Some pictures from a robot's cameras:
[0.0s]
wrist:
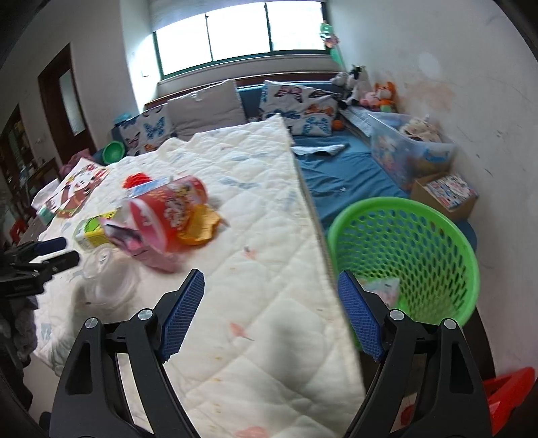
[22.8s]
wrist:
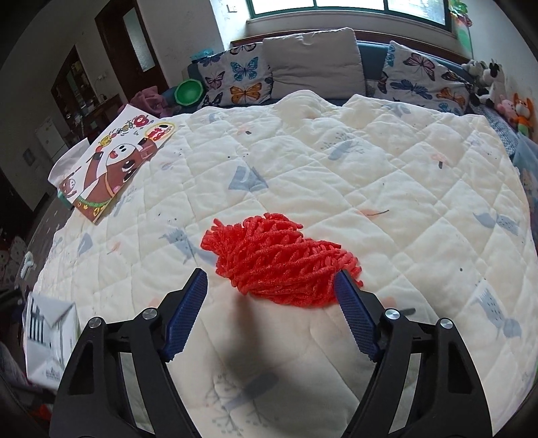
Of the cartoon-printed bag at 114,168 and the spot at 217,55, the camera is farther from the spot at 217,55.
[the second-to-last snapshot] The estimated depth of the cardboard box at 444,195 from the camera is six hundred one millimetres.
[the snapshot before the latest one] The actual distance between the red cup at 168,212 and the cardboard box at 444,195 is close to eight hundred ninety-two millimetres.
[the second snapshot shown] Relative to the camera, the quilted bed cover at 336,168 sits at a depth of two hundred five millimetres.
